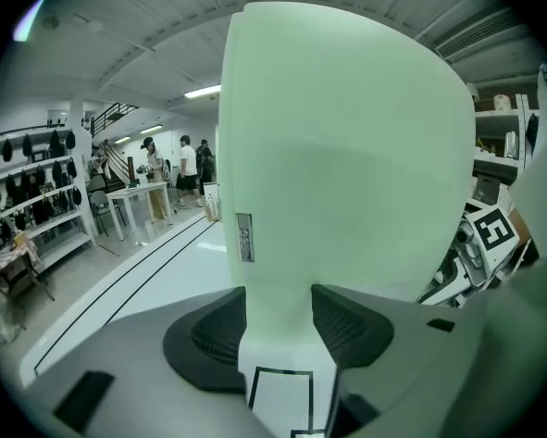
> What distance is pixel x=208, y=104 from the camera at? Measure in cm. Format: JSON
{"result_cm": 317.9}
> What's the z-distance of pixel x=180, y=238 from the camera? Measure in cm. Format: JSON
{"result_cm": 38.9}
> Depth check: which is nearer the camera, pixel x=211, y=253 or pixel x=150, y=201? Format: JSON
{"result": "pixel x=211, y=253"}
